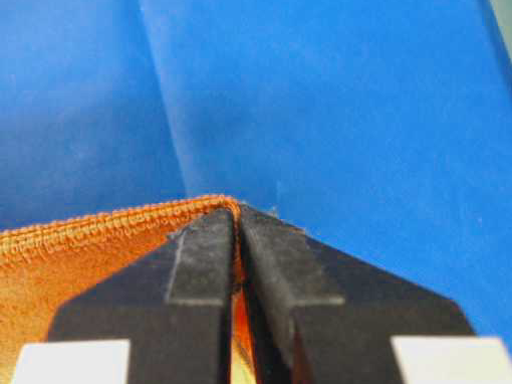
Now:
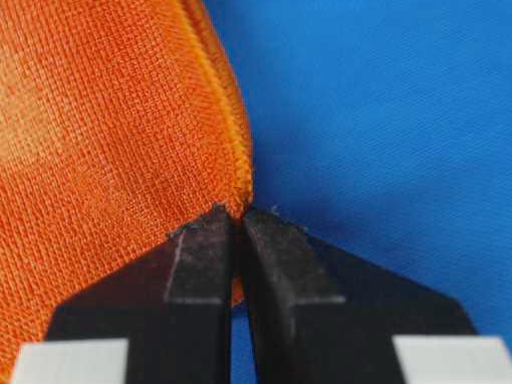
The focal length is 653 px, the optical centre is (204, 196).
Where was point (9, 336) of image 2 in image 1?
out of view
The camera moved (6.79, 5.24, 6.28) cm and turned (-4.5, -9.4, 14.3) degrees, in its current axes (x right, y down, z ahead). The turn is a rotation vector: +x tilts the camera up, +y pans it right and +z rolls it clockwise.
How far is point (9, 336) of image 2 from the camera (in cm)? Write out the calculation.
Same point in image 1: out of view, so can't triangulate
Estimated depth ≈ 17.1 cm
